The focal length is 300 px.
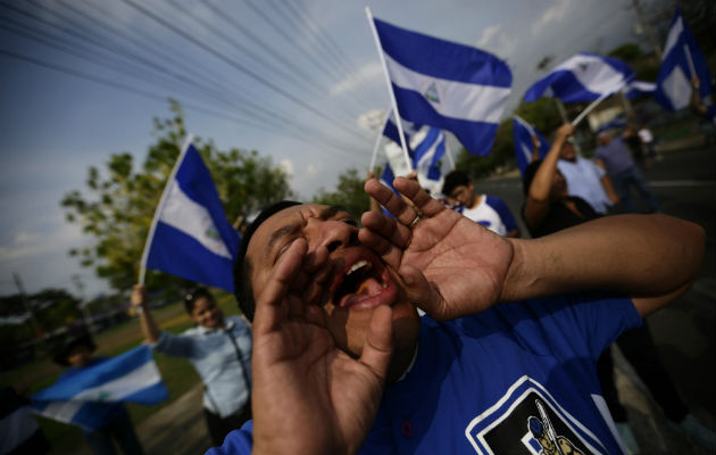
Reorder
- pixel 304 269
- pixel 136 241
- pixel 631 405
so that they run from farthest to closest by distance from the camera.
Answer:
pixel 136 241
pixel 631 405
pixel 304 269

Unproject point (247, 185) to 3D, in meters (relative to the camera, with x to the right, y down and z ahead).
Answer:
(-6.70, -2.51, 18.11)

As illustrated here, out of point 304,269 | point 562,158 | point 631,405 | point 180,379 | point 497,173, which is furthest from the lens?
point 497,173

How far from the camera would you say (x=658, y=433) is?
8.25 feet

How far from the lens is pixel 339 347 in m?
1.20

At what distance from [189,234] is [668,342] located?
18.1ft

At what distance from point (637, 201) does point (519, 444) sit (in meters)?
10.7

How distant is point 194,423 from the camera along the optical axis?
522 centimetres

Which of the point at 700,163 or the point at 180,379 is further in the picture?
the point at 700,163

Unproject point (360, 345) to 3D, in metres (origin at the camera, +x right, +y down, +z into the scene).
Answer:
(0.01, 0.47, 1.21)

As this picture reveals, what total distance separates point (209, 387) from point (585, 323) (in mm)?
3644

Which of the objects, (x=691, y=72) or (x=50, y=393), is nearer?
(x=50, y=393)

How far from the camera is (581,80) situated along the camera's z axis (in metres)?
4.95

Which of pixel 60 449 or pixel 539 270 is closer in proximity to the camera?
pixel 539 270

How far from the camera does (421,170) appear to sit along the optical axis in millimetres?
5254

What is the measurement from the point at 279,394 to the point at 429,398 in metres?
0.60

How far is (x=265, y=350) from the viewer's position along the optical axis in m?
0.93

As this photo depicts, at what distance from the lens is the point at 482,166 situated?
7412cm

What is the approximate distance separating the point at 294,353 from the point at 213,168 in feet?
58.0

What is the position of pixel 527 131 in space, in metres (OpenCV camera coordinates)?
(3.13, -1.77, 5.53)

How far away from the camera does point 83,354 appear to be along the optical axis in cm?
402

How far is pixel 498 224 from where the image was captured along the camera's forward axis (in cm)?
378

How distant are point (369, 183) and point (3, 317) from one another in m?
60.8
